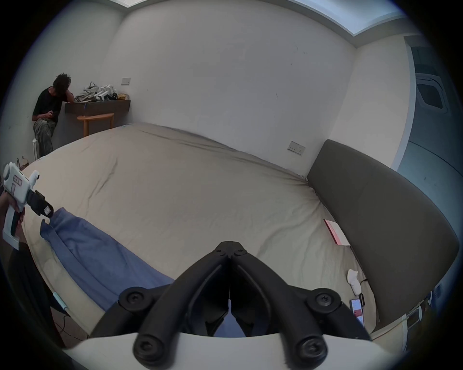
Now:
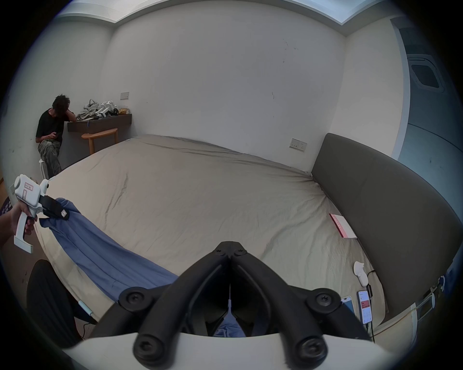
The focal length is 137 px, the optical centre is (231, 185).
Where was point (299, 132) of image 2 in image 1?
[298, 136]
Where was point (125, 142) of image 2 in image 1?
[119, 128]
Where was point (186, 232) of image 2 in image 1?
[173, 226]
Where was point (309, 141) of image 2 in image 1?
[307, 145]
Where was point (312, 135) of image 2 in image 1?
[311, 140]
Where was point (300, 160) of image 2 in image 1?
[297, 163]
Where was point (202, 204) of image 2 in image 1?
[194, 198]
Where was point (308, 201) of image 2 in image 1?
[302, 204]
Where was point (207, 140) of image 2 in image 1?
[204, 134]
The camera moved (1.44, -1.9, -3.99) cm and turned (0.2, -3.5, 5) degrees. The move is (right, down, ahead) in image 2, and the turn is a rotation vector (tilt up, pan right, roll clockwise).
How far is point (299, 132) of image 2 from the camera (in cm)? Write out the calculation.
Same point in image 1: (298, 136)
Lens distortion: too large to triangulate
Depth by eye: about 122.2 cm
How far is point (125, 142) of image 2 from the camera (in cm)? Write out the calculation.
Same point in image 1: (119, 128)
Lens distortion: too large to triangulate
Depth by eye: about 105.6 cm
